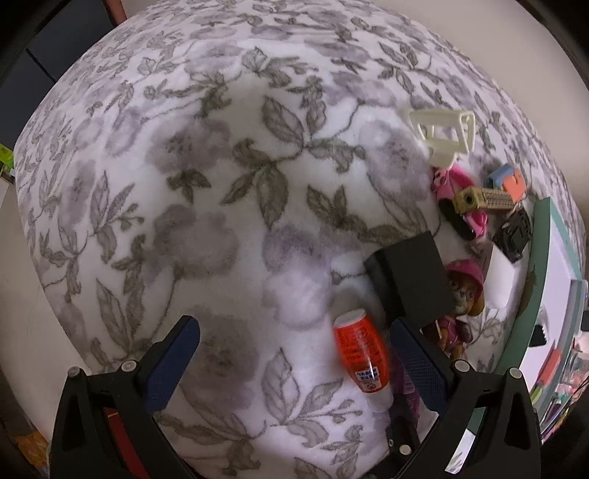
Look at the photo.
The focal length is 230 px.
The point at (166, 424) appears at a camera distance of 113mm.
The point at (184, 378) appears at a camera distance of 121mm.
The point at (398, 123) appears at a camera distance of 156mm.
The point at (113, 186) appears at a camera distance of 141mm.
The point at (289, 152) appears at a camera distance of 147mm.
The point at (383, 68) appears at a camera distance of 171mm.
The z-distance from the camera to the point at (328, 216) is 141mm.
